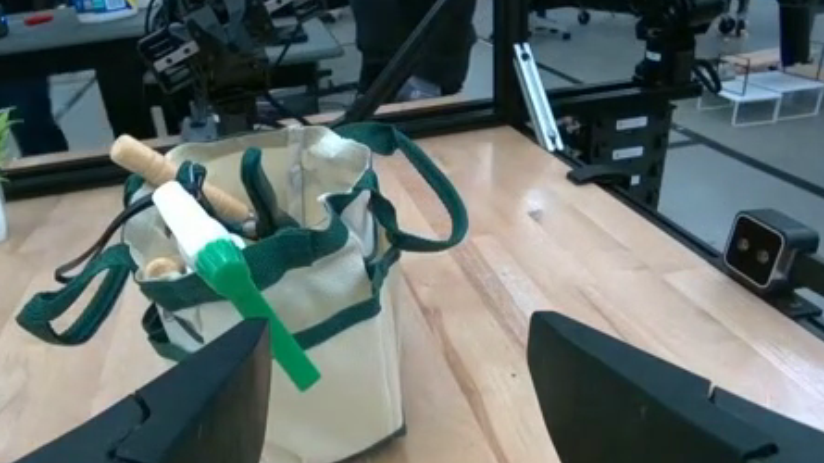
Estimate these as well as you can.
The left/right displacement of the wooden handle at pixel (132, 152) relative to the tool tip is 13 centimetres to the left.
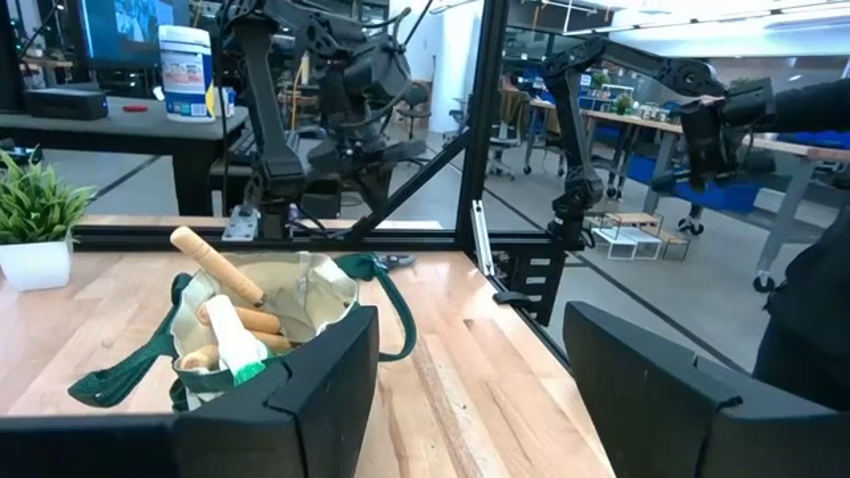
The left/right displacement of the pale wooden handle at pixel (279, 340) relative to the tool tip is 13 centimetres to the left.
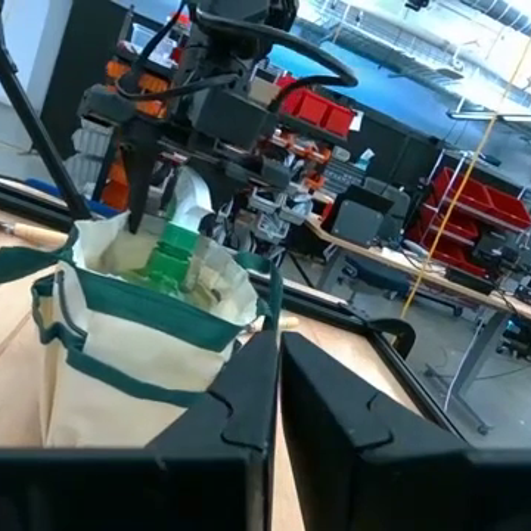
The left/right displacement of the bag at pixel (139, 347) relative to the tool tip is 6 centimetres to the left.
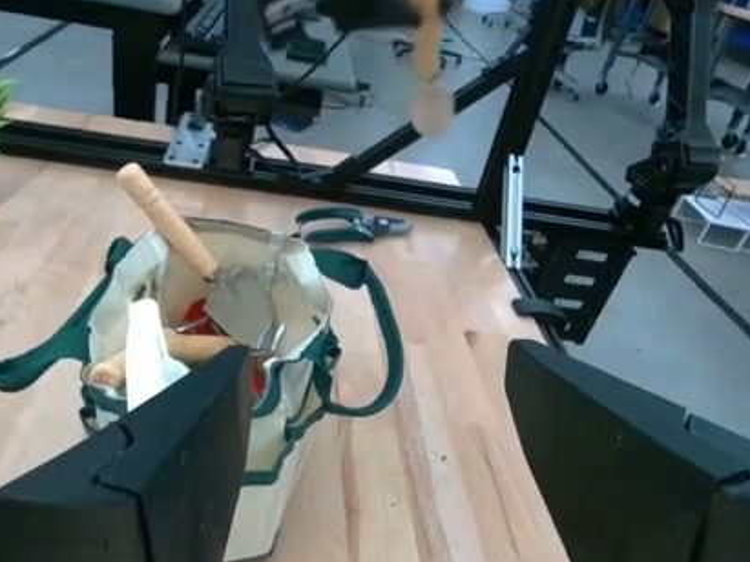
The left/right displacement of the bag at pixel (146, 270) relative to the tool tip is 12 centimetres to the left.
